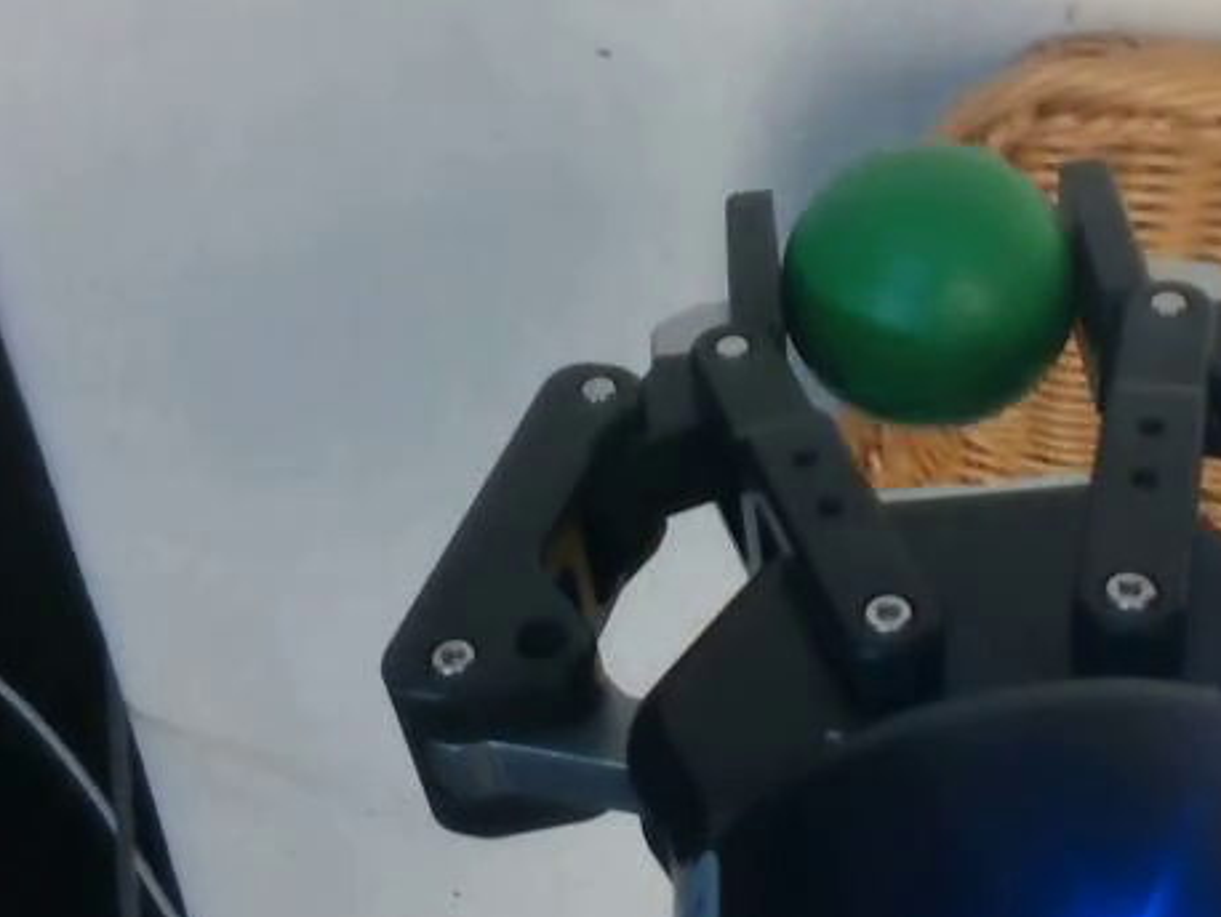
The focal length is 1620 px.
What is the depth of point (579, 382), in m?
0.184
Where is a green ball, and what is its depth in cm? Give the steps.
Pixel: (926, 270)
Opposite edges: (927, 147), (927, 422)
Size in pixels = 422 - 147 = 275 px
True size ≈ 3.4 cm
Depth = focal length · true size / size in pixels = 1620 · 3.4 / 275 = 20.0 cm
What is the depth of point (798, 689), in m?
0.137
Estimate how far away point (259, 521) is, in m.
0.539
